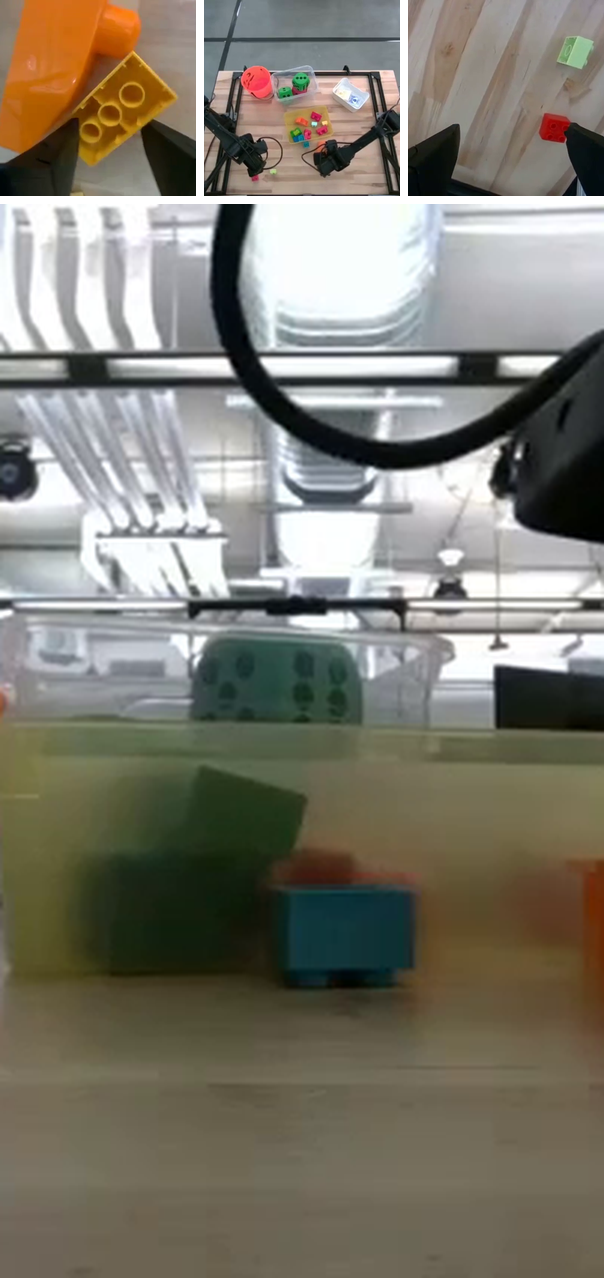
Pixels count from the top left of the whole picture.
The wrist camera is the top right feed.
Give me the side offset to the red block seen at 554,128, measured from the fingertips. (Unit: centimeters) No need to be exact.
7 centimeters to the right
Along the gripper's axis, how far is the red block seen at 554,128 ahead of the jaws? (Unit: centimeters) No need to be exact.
11 centimeters
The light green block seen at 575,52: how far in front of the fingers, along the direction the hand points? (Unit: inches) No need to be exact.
4 inches
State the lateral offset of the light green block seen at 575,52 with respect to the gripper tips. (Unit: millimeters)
76 millimeters to the right
